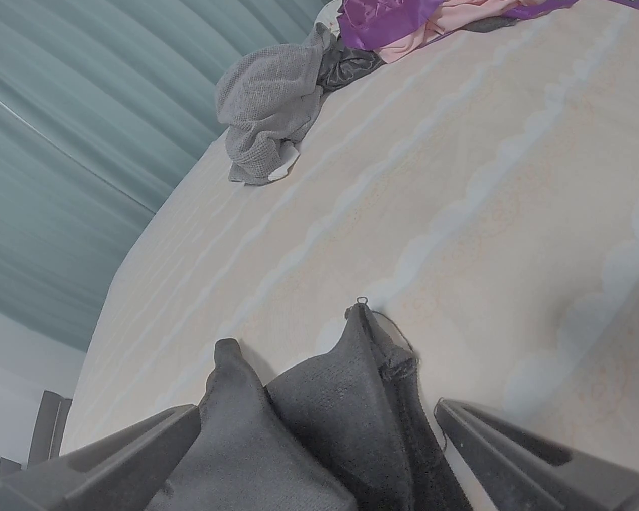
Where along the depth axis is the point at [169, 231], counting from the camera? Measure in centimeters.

57.9 centimeters

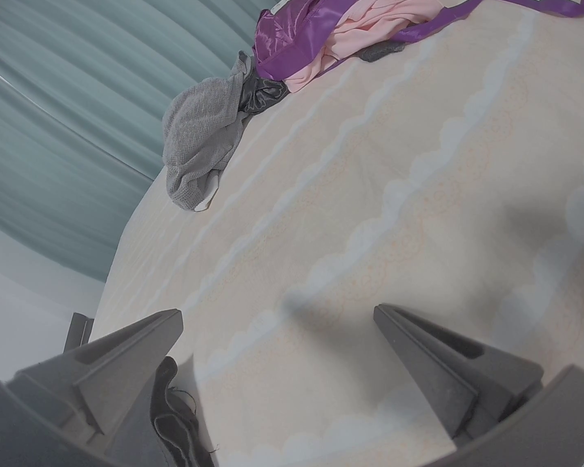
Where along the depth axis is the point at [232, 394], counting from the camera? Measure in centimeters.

12.5 centimeters

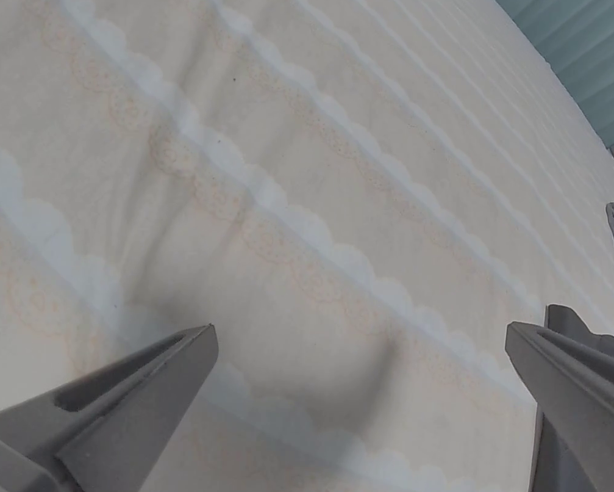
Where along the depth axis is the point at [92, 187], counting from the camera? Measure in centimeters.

10.8 centimeters

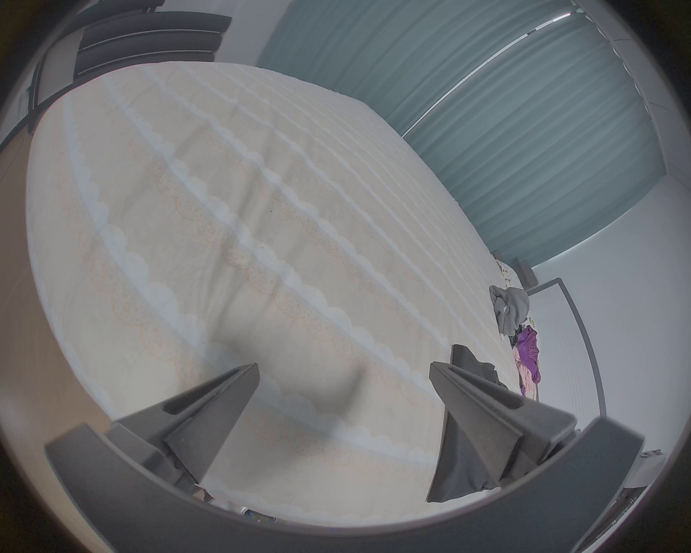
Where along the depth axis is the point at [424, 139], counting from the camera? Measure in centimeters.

115.3 centimeters

